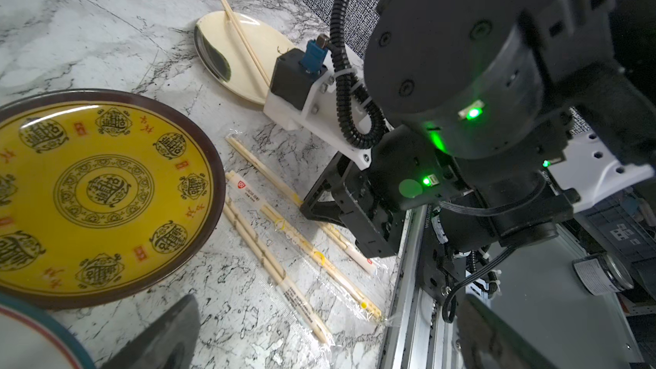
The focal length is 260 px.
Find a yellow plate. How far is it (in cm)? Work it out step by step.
Pixel: (84, 183)
Opposite edges: (84, 90), (84, 306)
Span in the image = 306 - 90 = 216 px
Real span ~ 14.0 cm
Distance = focal length * real span / span in the image = 260 * 14.0 / 216 = 16.9 cm
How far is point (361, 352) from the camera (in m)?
0.222
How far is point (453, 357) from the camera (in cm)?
8.3
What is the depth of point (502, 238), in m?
0.289
